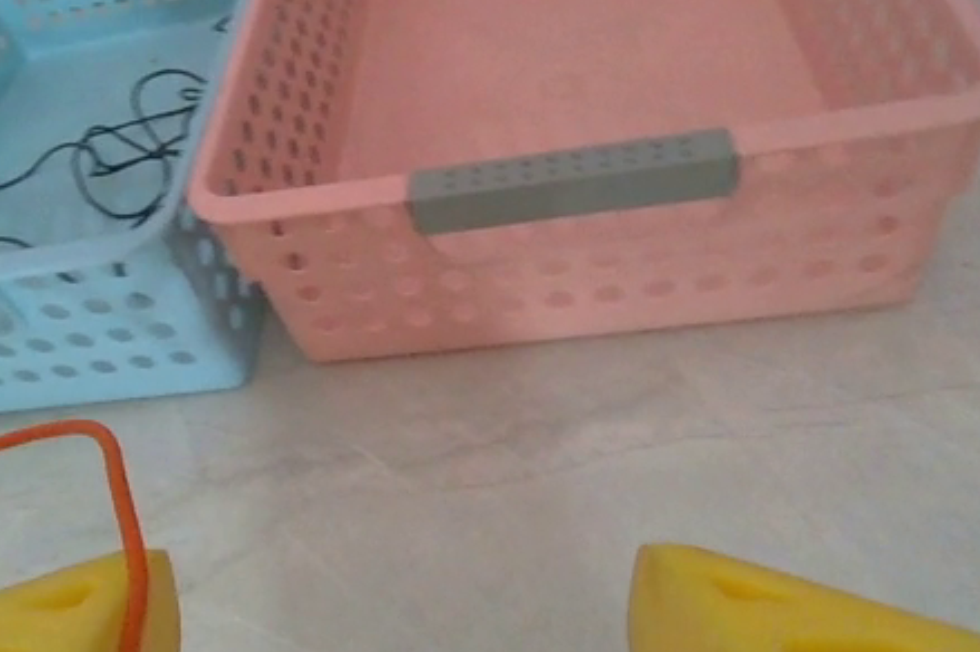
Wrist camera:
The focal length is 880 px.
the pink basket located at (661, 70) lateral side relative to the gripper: Right
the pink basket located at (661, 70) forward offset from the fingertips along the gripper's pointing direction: 11.5 inches
